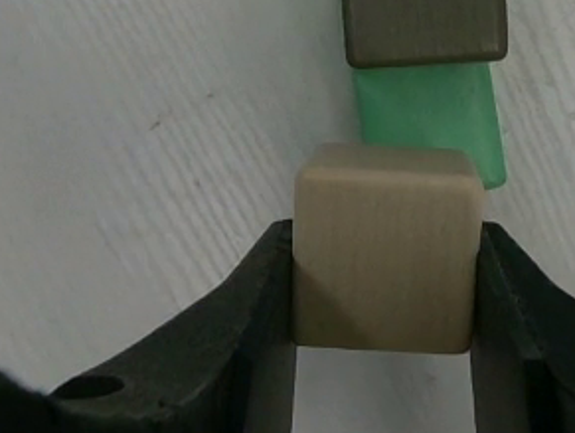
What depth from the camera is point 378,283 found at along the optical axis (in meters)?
0.126

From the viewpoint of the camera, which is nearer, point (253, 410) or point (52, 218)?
point (253, 410)

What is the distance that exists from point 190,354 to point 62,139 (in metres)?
0.123

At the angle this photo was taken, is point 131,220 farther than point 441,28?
Yes

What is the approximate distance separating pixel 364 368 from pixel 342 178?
0.090 meters

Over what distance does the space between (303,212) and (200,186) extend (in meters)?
0.075

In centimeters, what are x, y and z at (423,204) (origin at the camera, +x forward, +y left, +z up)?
(12.2, -2.1, 0.2)

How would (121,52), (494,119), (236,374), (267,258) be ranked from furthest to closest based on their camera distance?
1. (121,52)
2. (494,119)
3. (267,258)
4. (236,374)

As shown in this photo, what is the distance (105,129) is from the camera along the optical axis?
19.6cm

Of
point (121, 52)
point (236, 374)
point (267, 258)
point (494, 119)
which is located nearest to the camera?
point (236, 374)

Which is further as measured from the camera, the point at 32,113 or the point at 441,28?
the point at 32,113

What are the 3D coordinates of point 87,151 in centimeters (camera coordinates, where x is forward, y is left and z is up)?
(19.7, 4.8, 1.6)

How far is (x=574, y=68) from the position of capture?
0.605 feet

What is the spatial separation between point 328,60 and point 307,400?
8.6 centimetres

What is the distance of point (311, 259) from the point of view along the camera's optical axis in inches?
5.01

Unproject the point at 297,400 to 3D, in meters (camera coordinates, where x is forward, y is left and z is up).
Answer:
(0.204, -0.003, -0.046)

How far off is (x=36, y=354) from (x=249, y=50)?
92 mm

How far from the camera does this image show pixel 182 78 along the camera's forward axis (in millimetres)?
193

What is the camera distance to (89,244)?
20.1 cm

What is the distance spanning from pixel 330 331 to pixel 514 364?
0.150 ft

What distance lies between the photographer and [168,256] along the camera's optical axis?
0.656 feet

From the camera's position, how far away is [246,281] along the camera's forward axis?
113 mm

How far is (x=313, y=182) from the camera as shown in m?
0.124
